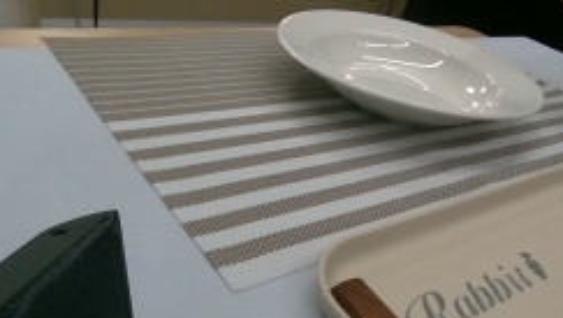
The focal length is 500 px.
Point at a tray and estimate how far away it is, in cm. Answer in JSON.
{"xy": [496, 272], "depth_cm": 24.8}
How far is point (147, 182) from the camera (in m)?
0.254
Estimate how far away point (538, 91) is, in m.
0.393
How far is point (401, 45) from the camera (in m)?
0.465
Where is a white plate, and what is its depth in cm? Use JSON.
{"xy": [418, 75], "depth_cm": 45.5}
